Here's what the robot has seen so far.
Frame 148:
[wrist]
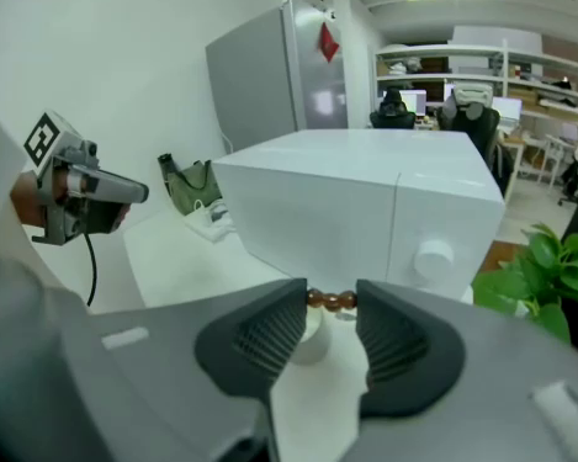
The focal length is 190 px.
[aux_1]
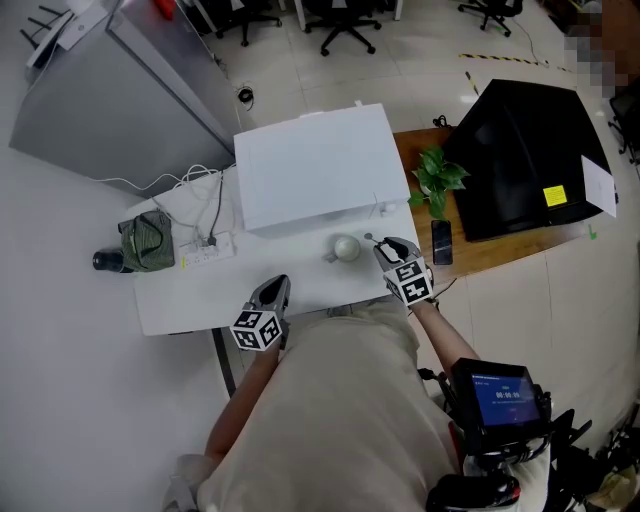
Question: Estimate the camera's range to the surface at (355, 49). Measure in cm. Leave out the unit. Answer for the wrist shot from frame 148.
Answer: 158

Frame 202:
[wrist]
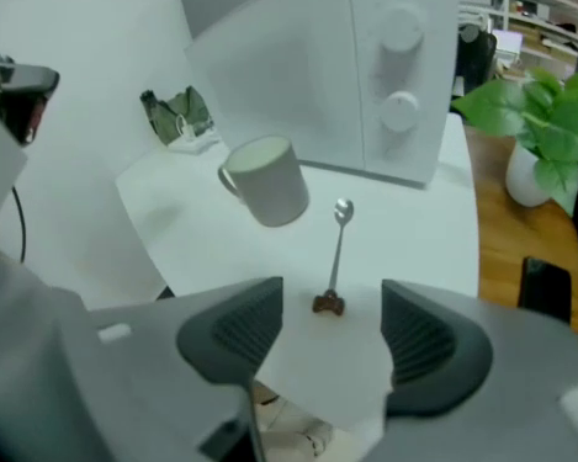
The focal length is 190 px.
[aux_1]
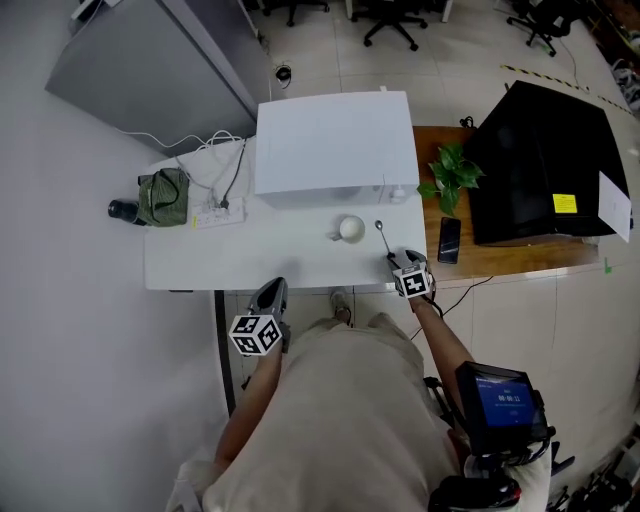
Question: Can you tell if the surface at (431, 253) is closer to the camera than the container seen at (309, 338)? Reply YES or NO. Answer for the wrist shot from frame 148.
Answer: YES

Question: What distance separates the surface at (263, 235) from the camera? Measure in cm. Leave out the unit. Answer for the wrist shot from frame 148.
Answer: 38

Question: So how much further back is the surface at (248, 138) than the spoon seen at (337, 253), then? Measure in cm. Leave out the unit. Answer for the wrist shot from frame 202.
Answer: 15

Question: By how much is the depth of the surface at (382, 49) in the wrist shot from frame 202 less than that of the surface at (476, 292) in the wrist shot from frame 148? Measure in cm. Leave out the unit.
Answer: 6

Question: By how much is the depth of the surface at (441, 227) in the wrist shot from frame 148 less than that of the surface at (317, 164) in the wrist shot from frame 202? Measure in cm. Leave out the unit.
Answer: 17

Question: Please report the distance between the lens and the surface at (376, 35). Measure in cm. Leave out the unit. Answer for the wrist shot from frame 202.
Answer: 9

